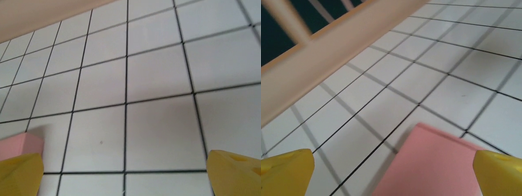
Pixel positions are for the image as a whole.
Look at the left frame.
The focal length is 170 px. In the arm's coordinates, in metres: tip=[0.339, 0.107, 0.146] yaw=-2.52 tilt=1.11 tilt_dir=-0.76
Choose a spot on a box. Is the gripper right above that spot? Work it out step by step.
Box: pixel (10, 146)
Where the gripper would land: (166, 190)
Offset right in the image ~ -0.221 m
Offset up in the image ~ 0.067 m
Image right, in the arm's axes = (cos(yaw), sin(yaw)) = (cos(-2.52), sin(-2.52)) = (-0.813, -0.582)
Image up, in the arm's axes = (-sin(yaw), cos(yaw)) = (0.582, -0.813)
Move = offset right * image right + offset up * image up = -0.221 * (-0.813, -0.582) + 0.067 * (0.582, -0.813) = (0.219, 0.074) m
Goal = tip + move = (0.339, 0.107) + (0.219, 0.074) = (0.558, 0.181) m
Distance to move = sqrt(0.219**2 + 0.074**2) = 0.231 m
Lined up (within 0.02 m)? 0.231 >= 0.02, so no
